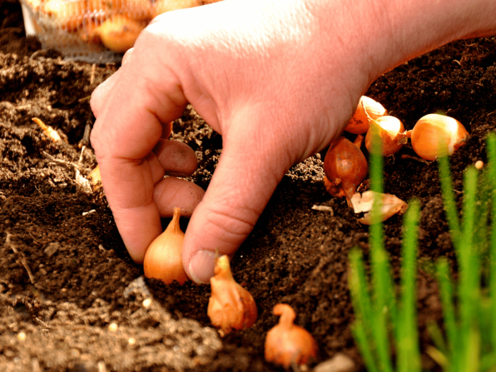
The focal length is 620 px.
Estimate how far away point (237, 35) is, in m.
0.251
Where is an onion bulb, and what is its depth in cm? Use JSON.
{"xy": [229, 300], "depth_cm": 23.0}
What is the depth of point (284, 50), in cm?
25.2
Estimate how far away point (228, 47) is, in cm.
24.9
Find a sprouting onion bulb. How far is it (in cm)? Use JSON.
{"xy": [167, 253], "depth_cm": 26.8}
